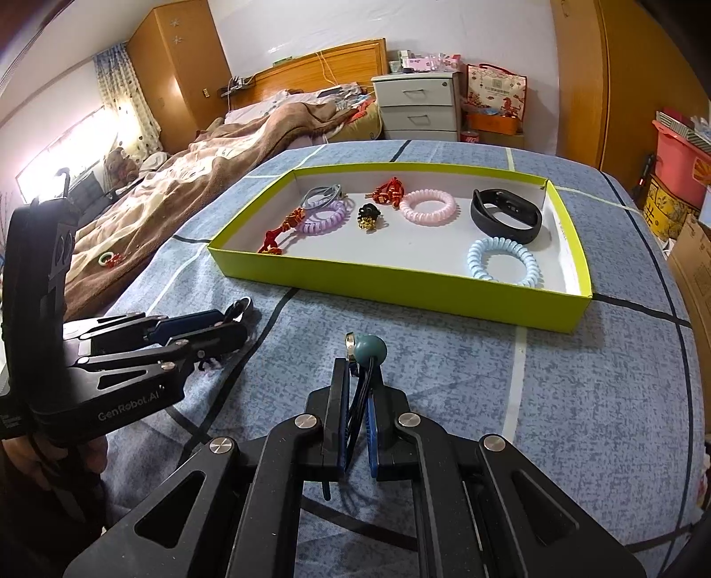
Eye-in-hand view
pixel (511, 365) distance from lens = 12.6 centimeters
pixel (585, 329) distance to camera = 12.3 centimeters
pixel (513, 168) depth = 26.6 centimeters
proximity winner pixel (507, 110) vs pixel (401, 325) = Pixel (401, 325)
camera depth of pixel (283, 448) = 6.5 centimeters
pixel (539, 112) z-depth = 104.6 centimeters
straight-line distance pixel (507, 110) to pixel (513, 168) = 133.4 centimeters
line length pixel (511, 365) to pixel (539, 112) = 177.9 centimeters
